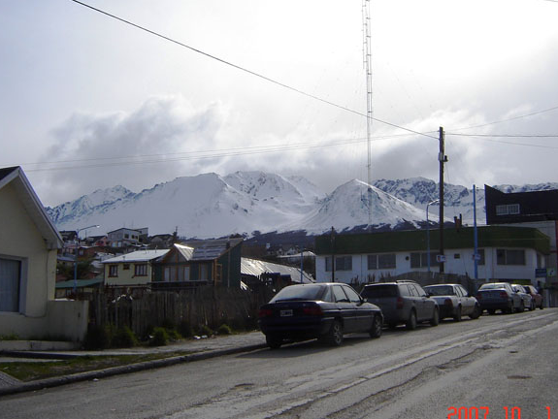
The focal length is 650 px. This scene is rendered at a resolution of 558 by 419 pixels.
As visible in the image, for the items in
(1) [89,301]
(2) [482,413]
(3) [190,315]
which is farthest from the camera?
(3) [190,315]

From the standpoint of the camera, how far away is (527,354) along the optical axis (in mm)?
12257

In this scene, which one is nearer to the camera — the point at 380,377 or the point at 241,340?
the point at 380,377

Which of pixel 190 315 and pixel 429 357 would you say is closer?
pixel 429 357

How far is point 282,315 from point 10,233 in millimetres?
7007

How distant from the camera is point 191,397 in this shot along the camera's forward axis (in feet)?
29.5

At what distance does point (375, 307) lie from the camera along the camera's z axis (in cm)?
1822

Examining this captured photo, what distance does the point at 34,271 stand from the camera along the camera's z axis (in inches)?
665

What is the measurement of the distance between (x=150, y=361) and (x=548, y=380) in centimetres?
752

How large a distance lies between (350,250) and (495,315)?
37.7 metres

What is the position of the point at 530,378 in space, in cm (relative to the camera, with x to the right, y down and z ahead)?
(364, 246, 949)

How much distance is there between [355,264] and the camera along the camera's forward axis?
223 ft

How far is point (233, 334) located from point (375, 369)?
36.1 feet

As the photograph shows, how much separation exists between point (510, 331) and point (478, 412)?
11035 millimetres

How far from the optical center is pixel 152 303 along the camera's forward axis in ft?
61.0

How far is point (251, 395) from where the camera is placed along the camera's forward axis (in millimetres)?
8893

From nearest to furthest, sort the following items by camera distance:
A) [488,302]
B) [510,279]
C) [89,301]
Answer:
[89,301] < [488,302] < [510,279]

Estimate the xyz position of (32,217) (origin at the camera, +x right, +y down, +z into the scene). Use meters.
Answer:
(-6.38, 0.22, 16.97)

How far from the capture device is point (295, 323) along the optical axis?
1550 cm

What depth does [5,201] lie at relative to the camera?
16.1 meters

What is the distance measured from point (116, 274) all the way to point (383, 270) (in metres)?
26.4

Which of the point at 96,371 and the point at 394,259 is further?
the point at 394,259

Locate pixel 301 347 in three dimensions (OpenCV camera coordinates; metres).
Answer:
(0.54, 3.37, 15.98)
